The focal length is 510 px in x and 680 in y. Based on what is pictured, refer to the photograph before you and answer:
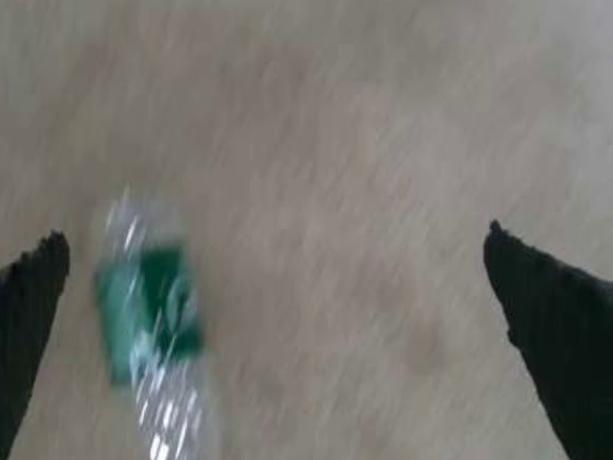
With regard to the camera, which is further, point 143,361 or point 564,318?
point 143,361

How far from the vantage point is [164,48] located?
1.303 feet

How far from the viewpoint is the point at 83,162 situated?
35.5 centimetres

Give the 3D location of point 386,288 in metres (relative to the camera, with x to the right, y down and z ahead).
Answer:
(0.059, 0.033, 0.399)

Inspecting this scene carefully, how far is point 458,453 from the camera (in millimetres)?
382

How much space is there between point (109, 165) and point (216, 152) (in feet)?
0.262

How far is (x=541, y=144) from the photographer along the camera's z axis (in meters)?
0.477

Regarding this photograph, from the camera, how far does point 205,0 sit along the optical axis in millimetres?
419

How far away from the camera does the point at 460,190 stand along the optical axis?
441 mm

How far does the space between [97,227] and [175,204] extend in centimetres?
5.7

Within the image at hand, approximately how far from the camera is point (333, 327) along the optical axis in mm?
378

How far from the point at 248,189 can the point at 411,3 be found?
20.9cm

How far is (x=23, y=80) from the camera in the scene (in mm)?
358

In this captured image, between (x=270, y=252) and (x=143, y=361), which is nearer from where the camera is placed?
(x=143, y=361)

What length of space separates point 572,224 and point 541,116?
0.077 meters

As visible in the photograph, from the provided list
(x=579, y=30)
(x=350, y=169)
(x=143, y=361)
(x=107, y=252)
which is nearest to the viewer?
(x=143, y=361)

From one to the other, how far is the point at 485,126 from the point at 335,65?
0.136m

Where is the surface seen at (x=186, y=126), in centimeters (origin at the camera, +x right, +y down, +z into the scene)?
(-9.3, -6.0, 38.5)

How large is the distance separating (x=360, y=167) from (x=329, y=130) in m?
0.033

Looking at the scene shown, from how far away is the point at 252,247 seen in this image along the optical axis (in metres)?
0.376

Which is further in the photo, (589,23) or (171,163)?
(589,23)

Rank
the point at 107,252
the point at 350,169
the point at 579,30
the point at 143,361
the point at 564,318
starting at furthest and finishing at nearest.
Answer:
the point at 579,30, the point at 350,169, the point at 107,252, the point at 143,361, the point at 564,318

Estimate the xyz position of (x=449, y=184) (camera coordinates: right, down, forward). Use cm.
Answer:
(11.5, -2.8, 43.9)
